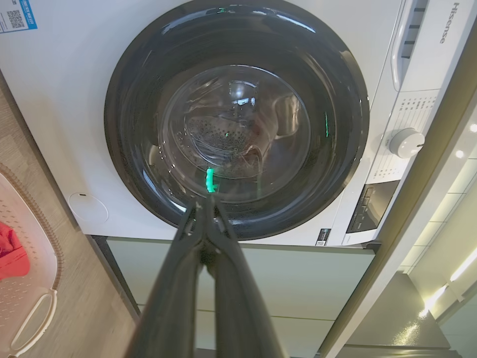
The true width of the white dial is 1.9 inches.
